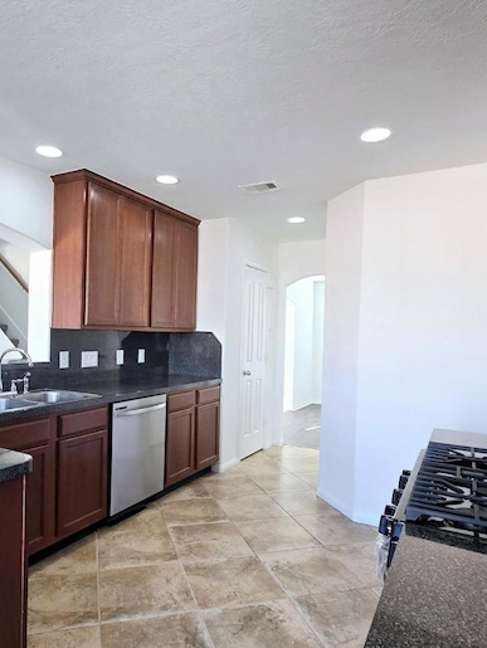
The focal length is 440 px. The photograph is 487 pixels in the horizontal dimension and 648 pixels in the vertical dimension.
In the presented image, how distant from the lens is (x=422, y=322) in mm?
3185

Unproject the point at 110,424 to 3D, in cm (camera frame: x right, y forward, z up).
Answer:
(-93, 290, -70)

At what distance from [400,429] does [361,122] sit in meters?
2.04

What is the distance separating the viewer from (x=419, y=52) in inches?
71.1

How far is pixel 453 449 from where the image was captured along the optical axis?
1.81 metres

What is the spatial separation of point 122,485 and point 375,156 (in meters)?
2.76

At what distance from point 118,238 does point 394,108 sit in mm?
2080

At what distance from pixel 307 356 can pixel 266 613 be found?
22.1 ft

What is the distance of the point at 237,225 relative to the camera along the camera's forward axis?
4.41 meters

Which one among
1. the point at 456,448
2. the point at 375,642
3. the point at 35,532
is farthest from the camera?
the point at 35,532

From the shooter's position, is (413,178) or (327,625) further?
(413,178)

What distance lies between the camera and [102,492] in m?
2.86

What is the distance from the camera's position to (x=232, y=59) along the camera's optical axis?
1.80 meters

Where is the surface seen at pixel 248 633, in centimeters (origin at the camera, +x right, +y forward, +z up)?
(1, 199, -142)

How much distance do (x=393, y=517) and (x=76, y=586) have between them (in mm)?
1862

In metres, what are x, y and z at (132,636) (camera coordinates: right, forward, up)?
(-0.51, 1.91, -1.42)

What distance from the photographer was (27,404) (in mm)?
2735

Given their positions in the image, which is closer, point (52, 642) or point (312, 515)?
point (52, 642)

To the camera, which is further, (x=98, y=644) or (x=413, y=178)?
(x=413, y=178)

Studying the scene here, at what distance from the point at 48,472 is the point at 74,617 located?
77 cm

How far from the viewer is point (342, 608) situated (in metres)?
2.23

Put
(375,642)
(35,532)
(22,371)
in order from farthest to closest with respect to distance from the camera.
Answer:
(22,371) → (35,532) → (375,642)

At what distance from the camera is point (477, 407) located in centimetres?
305
